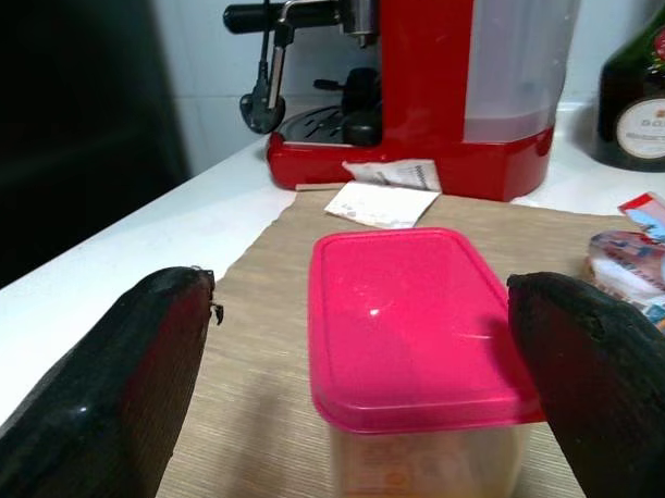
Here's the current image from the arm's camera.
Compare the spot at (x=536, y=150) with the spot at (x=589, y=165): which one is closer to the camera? the spot at (x=536, y=150)
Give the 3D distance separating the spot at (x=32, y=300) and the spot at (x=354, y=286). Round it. about 23 cm
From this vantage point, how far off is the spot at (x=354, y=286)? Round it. about 15 cm
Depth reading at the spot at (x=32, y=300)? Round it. about 27 cm
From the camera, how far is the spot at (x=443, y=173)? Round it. about 35 cm
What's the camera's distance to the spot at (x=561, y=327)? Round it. about 8 cm
